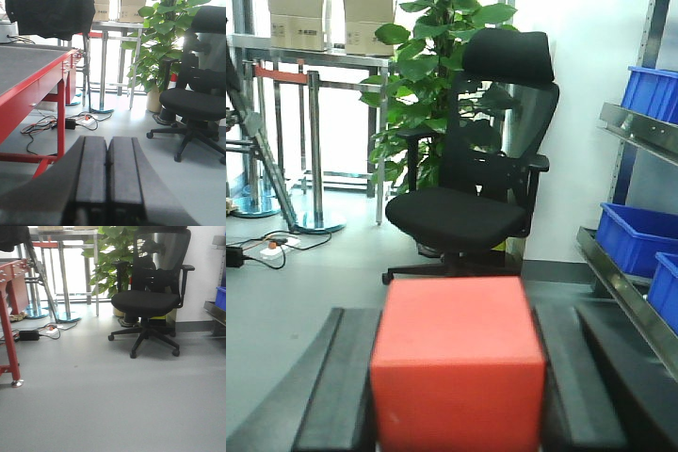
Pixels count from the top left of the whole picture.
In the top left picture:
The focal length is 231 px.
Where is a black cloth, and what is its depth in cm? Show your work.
Location: (49, 18)
Edge pixels: (10, 20), (92, 20)
Size in the image = 92 − 10 = 82 px
True size ≈ 54.7 cm
Depth = focal length × true size / size in the image = 231 × 54.7 / 82 = 154.1 cm
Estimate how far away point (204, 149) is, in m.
1.965
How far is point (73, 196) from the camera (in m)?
0.073
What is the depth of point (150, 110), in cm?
275.7
